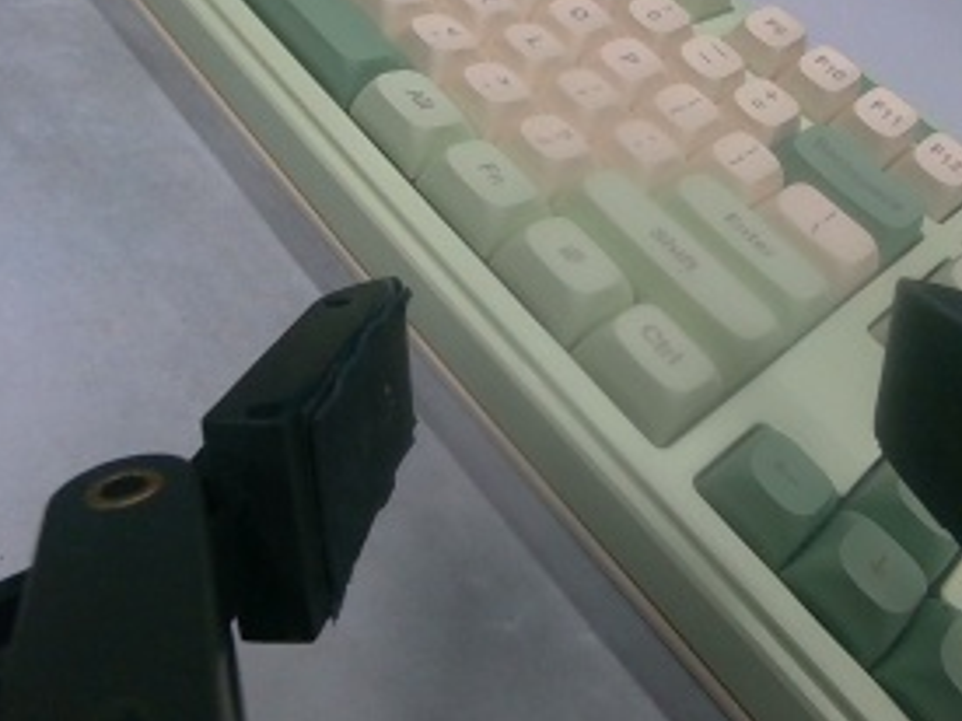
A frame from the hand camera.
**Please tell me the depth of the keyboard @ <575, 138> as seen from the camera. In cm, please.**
Close to 15.6cm.

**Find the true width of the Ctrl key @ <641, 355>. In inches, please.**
Probably around 0.9in.

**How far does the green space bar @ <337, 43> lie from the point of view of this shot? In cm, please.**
The camera is 15.5cm from the green space bar @ <337, 43>.

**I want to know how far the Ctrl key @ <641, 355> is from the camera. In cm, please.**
About 12.7cm from the camera.

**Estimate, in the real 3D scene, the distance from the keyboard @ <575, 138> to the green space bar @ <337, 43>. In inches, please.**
I get 2.1in.

